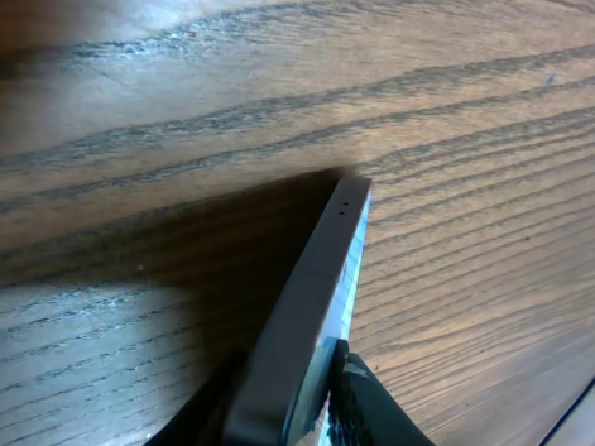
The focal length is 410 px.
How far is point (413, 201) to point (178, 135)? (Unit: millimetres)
I'd say 75 millimetres.
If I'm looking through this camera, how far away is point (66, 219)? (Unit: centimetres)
Close to 7.9 centimetres.
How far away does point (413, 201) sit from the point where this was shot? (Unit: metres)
I'd say 0.126 metres.
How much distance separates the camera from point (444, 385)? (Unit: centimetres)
Depth: 20.7 centimetres.
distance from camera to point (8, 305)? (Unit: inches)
It's about 3.2 inches away.
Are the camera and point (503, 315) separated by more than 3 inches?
Yep.
